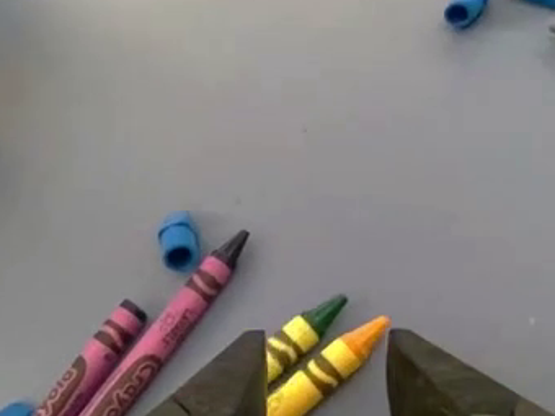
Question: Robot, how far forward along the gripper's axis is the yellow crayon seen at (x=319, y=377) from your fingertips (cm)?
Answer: 1.2

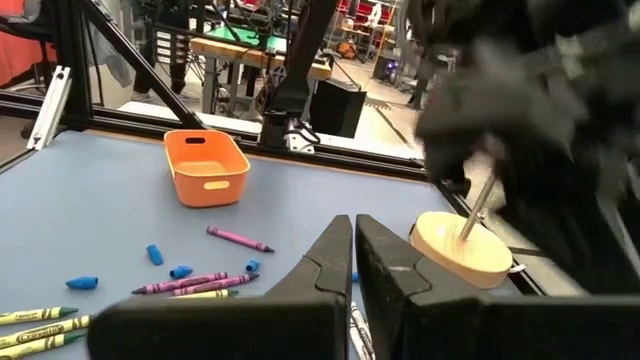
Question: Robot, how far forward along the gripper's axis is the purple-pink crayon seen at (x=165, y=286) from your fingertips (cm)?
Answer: 17.1

